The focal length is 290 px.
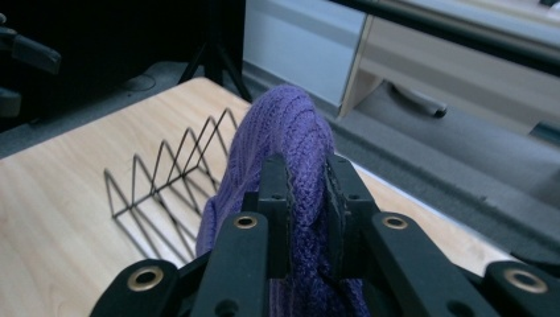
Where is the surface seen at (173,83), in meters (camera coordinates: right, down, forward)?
(-0.660, -0.465, 1.785)

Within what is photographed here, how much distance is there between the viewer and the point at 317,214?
0.301 feet

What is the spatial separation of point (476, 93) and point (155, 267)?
1.42 m

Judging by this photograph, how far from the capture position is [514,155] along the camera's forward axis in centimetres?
154.7

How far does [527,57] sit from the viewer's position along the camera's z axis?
758mm

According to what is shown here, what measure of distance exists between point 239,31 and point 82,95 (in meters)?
0.87

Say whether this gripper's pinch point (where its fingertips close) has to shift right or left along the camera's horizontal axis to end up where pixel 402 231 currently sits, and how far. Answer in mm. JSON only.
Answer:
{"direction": "right", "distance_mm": 19}

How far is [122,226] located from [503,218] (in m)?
1.47

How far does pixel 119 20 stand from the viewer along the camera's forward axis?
1.39m

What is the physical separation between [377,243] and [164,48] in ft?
6.14

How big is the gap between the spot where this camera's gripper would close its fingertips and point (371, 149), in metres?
1.44

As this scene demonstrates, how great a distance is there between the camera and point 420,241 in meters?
0.06

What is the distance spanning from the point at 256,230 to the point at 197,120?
57.7 centimetres

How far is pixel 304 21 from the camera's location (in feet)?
4.85

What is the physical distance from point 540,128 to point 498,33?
0.42 m

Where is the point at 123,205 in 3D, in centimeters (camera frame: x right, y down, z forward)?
(-24.4, 7.4, 44.8)

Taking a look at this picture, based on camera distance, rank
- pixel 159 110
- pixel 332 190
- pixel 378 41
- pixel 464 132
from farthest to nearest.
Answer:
1. pixel 464 132
2. pixel 378 41
3. pixel 159 110
4. pixel 332 190

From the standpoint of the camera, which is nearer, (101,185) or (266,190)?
(266,190)

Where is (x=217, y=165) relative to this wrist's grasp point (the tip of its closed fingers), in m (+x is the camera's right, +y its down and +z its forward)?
(-0.122, 0.007, 0.412)

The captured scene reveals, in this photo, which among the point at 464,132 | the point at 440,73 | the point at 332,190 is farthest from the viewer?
the point at 464,132

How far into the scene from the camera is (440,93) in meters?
1.26

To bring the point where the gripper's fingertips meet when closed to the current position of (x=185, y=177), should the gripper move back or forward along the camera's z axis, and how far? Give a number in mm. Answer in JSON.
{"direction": "forward", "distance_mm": 385}

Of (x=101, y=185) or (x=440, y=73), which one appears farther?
(x=440, y=73)

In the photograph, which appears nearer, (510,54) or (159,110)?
(159,110)

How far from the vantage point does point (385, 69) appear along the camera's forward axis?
1.36 m

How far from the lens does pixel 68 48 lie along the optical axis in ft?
4.19

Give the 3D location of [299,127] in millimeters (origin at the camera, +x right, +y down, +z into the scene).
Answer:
(8, -13, 120)
